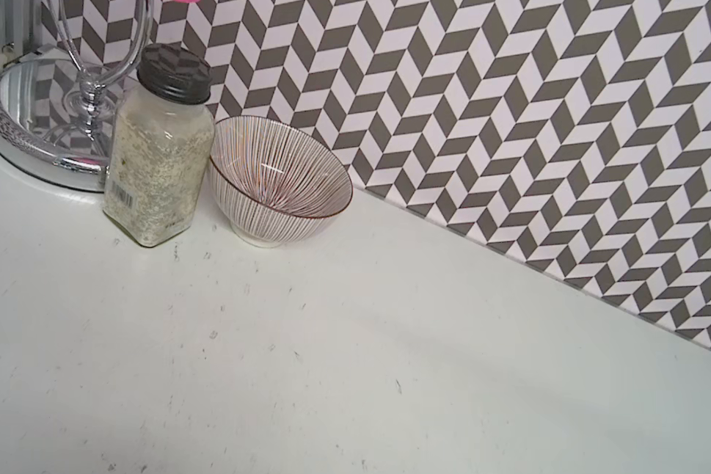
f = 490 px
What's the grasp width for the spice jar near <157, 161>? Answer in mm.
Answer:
59
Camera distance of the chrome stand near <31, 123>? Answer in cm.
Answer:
36.5
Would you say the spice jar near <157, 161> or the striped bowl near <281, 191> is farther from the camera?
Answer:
striped bowl
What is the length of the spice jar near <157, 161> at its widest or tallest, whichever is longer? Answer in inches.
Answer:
4.9
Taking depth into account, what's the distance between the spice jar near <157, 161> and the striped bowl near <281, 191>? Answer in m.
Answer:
0.137
